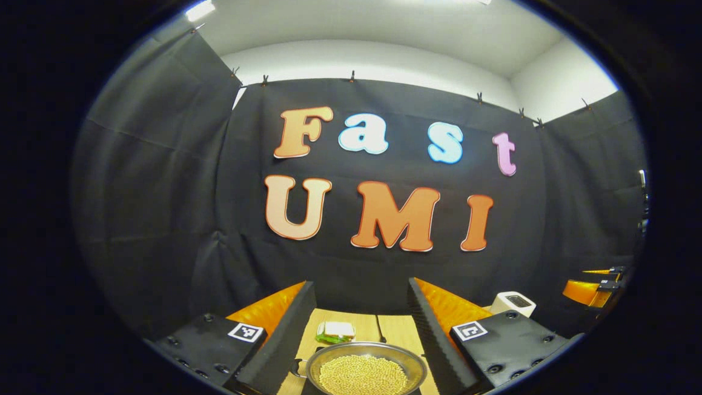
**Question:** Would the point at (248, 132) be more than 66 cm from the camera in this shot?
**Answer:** yes

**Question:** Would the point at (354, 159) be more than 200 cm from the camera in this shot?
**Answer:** no

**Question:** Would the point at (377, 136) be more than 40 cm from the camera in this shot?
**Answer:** yes

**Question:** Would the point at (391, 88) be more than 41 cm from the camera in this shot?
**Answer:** yes

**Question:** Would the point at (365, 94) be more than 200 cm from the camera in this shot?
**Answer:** no

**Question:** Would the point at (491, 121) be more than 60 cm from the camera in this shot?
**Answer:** yes

